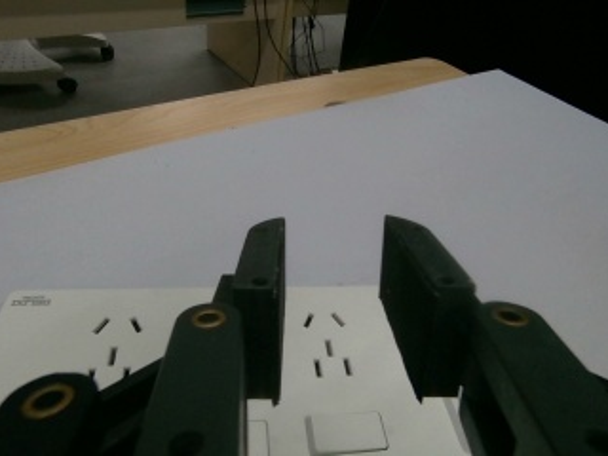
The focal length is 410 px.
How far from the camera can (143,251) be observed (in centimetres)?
23.1

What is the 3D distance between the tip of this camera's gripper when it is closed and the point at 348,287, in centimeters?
9.3

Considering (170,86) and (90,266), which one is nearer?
(90,266)

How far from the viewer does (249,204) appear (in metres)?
0.27

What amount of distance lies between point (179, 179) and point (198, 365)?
0.785 ft

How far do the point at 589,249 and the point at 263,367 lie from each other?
0.30 meters

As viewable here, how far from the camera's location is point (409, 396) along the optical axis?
167 millimetres

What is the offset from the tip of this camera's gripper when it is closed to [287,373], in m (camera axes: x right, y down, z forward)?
(-0.013, 0.051, 0.052)

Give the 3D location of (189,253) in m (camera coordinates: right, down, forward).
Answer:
(-0.066, 0.015, 0.235)

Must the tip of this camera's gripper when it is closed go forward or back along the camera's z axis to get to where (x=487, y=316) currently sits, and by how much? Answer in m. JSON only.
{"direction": "back", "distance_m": 0.044}

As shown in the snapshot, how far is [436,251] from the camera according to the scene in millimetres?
86

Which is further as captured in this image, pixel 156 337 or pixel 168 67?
pixel 168 67

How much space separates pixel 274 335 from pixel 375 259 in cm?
18.5

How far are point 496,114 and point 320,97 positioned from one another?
0.19 metres

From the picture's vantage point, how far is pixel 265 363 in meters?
0.08

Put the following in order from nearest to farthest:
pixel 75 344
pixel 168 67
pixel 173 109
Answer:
pixel 75 344
pixel 173 109
pixel 168 67

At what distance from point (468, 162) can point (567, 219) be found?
87mm

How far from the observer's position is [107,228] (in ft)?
0.78

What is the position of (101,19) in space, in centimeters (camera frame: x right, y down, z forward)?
(-57.9, -59.6, 115.7)

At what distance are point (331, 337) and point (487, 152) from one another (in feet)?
0.90

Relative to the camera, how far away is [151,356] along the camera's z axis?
0.16m

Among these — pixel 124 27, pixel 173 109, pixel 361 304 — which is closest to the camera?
pixel 361 304

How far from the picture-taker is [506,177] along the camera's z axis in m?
0.35

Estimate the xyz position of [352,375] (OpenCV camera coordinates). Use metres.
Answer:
(0.020, 0.061, 0.170)

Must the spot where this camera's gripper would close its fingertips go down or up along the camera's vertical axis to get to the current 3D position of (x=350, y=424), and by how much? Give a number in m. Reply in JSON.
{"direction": "down", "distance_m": 0.066}

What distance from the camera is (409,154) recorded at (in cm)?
35.1

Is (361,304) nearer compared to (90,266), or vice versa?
(361,304)
